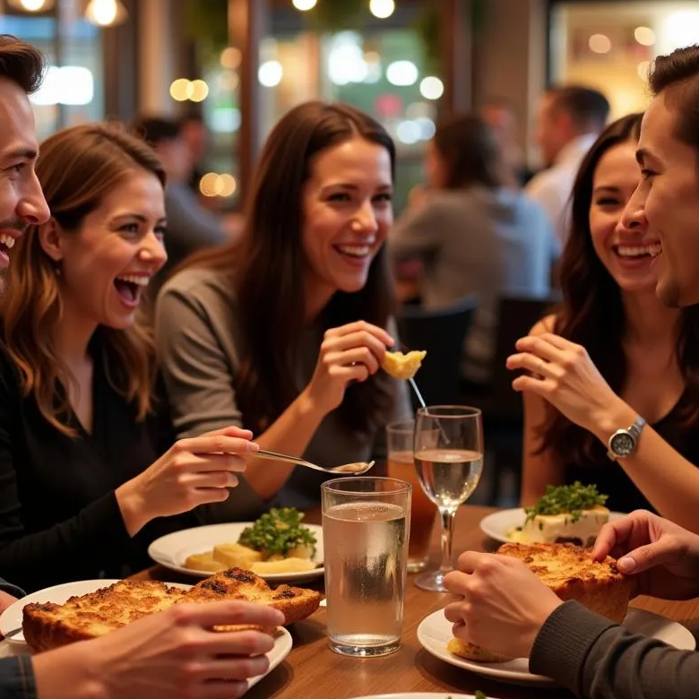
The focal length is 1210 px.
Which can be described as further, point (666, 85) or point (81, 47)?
point (81, 47)

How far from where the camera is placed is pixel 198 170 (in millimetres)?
10178

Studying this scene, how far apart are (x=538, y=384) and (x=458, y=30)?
25.7 ft

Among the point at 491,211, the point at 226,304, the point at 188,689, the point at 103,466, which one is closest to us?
the point at 188,689

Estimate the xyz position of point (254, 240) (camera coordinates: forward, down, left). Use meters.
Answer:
(2.80, -0.25, 0.22)

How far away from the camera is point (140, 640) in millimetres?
1287

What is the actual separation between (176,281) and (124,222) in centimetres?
40

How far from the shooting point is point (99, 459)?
2.32 metres

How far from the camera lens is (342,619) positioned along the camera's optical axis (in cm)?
159

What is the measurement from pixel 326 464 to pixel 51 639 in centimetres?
133

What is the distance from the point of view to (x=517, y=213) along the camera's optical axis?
5780mm

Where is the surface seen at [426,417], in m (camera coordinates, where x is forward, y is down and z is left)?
(1.92, 0.11, -0.12)

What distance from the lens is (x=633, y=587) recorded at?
1.79m

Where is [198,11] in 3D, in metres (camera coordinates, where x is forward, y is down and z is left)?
(11.07, -3.08, 1.37)

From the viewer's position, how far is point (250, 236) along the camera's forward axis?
281 centimetres

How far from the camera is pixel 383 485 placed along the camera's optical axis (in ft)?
5.34

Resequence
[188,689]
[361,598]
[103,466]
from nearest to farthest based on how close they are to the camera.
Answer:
1. [188,689]
2. [361,598]
3. [103,466]

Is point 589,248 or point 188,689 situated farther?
point 589,248

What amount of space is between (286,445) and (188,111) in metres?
10.2

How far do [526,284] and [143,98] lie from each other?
7.23 metres

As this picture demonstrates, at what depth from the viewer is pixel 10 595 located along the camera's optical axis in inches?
67.7

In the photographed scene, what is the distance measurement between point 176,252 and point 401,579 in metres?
4.48

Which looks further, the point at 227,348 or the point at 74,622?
the point at 227,348
